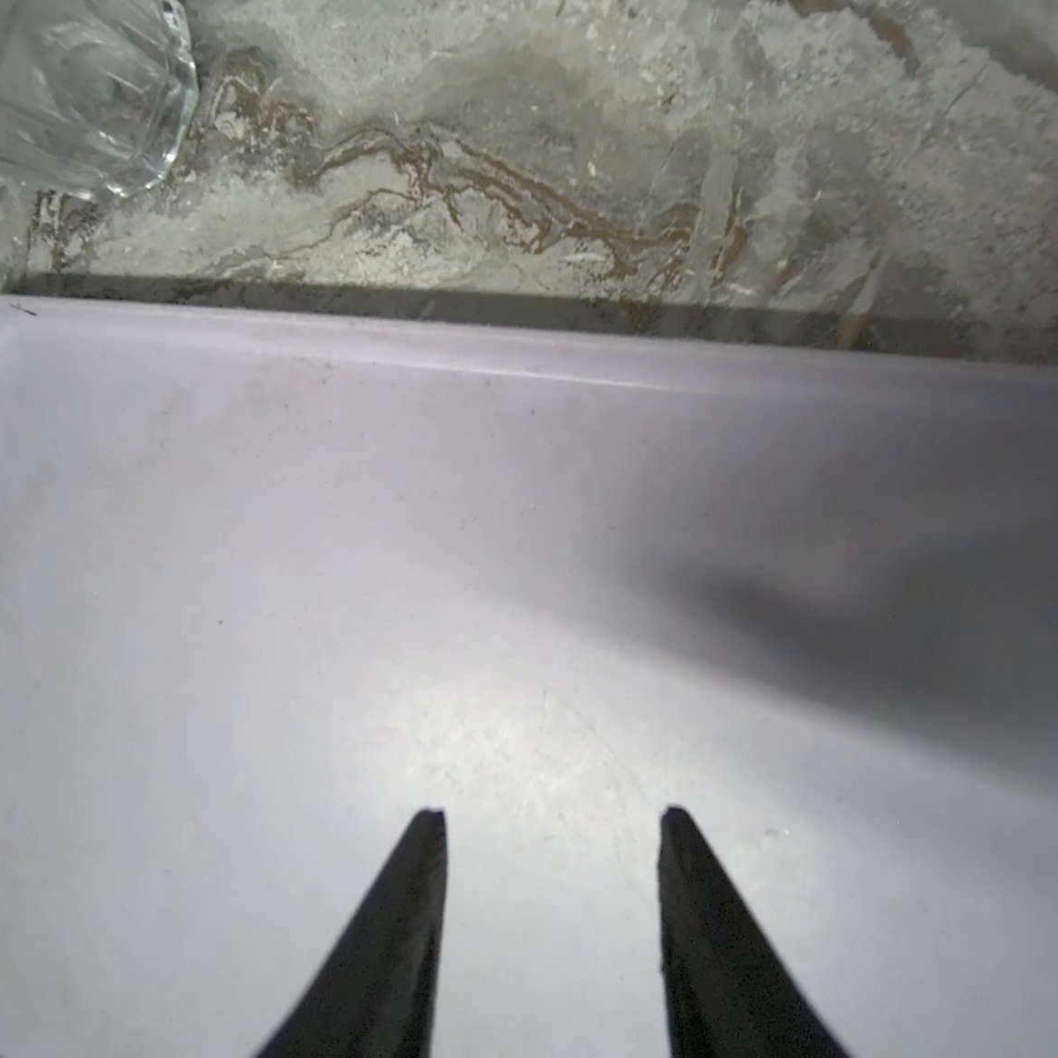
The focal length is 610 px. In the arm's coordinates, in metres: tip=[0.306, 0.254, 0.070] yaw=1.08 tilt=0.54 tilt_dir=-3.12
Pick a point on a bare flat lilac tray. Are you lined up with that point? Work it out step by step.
Bare flat lilac tray: pixel (274, 532)
Spot straight below the gripper: (627, 723)
Error right in the picture: about -0.105 m
Error up in the picture: about 0.041 m
Picture right, in the arm's axes = (cos(yaw), sin(yaw)) = (cos(1.08), sin(1.08)) = (0.471, 0.882)
Picture up, in the arm's axes = (-sin(yaw), cos(yaw)) = (-0.882, 0.471)
Move = error right * picture right + error up * picture up = -0.105 * (0.471, 0.882) + 0.041 * (-0.882, 0.471) = (-0.086, -0.073) m
Goal = tip + move = (0.306, 0.254) + (-0.086, -0.073) = (0.220, 0.181) m
Length of the move = sqrt((-0.086)^2 + (-0.073)^2) = 0.113 m
Lined up (within 0.02 m)? 0.113 >= 0.02, so no
